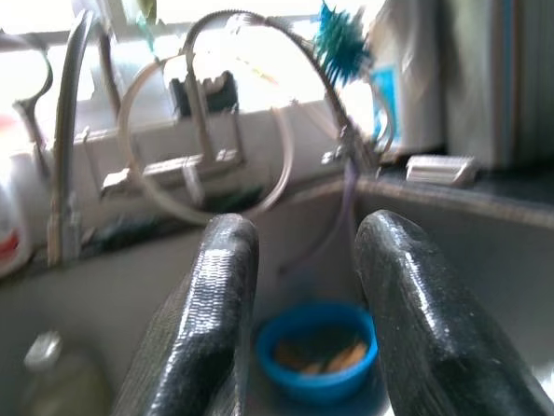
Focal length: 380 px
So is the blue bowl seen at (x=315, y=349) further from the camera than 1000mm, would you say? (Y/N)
N
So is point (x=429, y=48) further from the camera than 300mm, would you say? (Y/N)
Y
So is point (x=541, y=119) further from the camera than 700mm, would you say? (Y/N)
N
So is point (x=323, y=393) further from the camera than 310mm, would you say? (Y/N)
Y
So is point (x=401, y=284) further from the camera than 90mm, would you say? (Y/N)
N
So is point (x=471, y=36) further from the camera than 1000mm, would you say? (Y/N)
N
